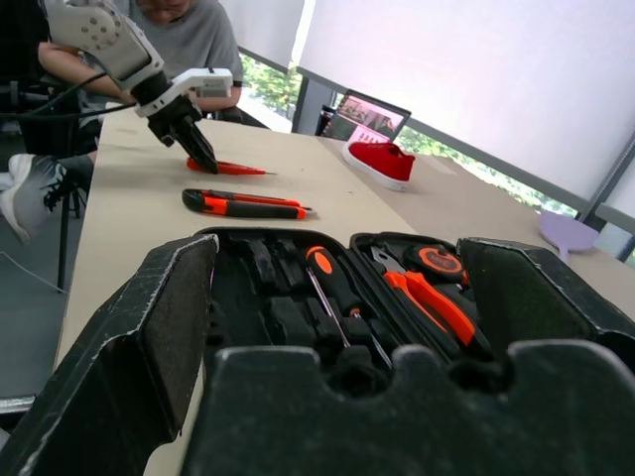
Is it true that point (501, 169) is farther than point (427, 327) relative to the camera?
Yes

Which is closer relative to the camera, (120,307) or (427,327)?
(120,307)

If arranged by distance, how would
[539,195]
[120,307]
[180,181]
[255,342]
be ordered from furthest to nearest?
[539,195] > [180,181] > [255,342] > [120,307]

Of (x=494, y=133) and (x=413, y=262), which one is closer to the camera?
(x=413, y=262)

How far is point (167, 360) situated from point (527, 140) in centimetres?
94.6

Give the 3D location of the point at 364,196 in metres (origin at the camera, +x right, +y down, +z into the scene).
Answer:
(0.078, -0.059, 0.600)

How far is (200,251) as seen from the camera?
90mm

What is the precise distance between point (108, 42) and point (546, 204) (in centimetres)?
83.7

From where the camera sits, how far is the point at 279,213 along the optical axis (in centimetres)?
44.9

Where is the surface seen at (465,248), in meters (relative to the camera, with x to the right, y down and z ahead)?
(0.038, 0.003, 0.098)

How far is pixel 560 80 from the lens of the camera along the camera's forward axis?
796 mm

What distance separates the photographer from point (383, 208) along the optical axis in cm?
57.4

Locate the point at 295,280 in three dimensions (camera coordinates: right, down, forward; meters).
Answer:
(-0.014, 0.036, 0.318)

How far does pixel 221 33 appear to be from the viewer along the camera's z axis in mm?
1133

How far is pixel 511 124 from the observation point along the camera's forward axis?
2.849ft

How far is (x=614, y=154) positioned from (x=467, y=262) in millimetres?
842

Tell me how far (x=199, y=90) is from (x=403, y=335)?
0.355 metres

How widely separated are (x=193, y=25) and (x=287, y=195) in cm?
81.9

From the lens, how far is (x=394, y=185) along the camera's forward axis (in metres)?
0.672

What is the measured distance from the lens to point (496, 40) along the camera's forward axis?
0.892 metres

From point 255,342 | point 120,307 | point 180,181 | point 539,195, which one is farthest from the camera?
point 539,195

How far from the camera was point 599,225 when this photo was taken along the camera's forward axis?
0.758 m

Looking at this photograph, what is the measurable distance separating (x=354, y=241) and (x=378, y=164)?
31.9 cm
